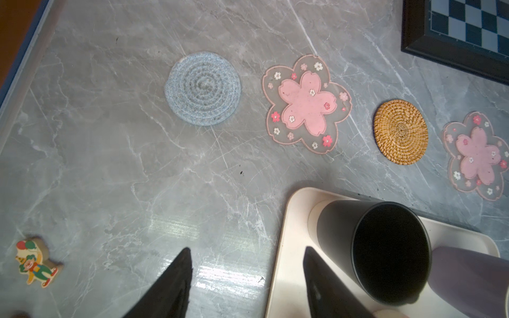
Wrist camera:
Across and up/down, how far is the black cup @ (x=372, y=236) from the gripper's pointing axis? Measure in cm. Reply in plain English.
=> Move the gripper 16.6 cm to the right and 10.7 cm down.
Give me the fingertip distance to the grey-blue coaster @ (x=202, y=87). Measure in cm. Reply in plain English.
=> 23.3 cm, roughly.
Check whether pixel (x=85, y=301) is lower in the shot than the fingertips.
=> Yes.
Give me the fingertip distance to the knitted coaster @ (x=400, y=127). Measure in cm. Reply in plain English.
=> 35.0 cm, roughly.
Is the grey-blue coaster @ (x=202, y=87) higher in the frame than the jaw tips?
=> Yes.
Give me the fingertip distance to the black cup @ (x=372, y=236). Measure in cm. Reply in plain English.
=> 22.3 cm, roughly.
